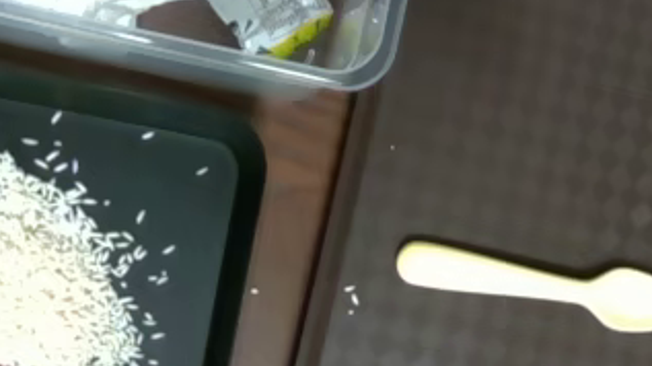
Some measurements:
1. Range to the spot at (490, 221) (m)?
0.361 meters.
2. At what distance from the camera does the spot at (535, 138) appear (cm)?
36.9 centimeters.
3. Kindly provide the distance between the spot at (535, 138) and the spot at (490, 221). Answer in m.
0.052 meters.
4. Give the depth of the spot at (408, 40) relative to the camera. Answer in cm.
35.8 centimeters.
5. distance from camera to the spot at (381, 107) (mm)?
353 millimeters.
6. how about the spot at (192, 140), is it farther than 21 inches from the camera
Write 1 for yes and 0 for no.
0
